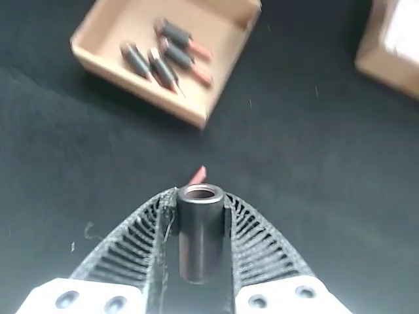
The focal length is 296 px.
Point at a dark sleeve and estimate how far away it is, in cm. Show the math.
Pixel: (197, 236)
Opposite edges: (199, 284), (201, 183)
Span in the image = √((201 − 199)² + (284 − 183)²) = 101 px
Physical span ≈ 4.3 cm
Depth = focal length × physical span ÷ span in the image = 296 × 4.3 ÷ 101 = 12.6 cm
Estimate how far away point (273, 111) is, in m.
0.365
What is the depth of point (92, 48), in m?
0.324
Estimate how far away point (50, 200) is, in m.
0.322
